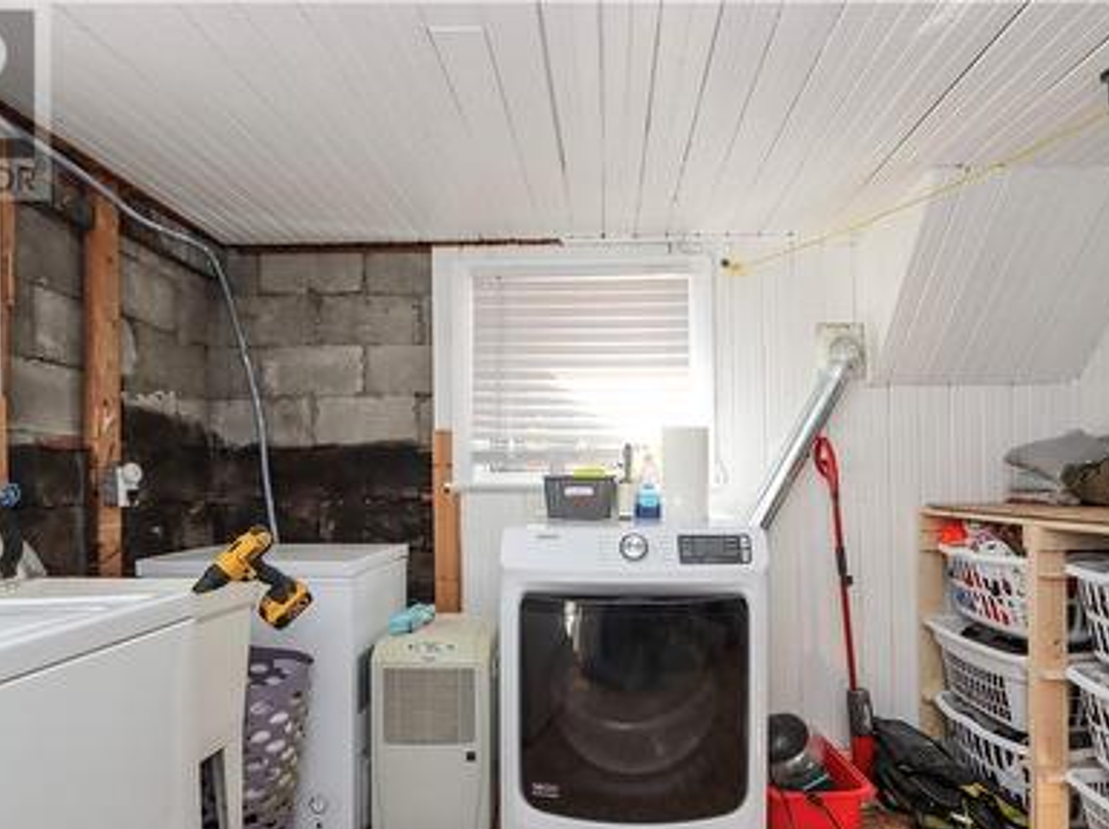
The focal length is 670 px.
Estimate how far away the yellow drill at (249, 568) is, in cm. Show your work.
Edge pixels: (220, 550), (292, 622)
Physical size ≈ 23.0 cm
Apparent size = √((292 − 220)² + (622 − 550)²) = 102 px
Distance = focal length × physical size / apparent size = 670 × 23.0 / 102 = 151.1 cm
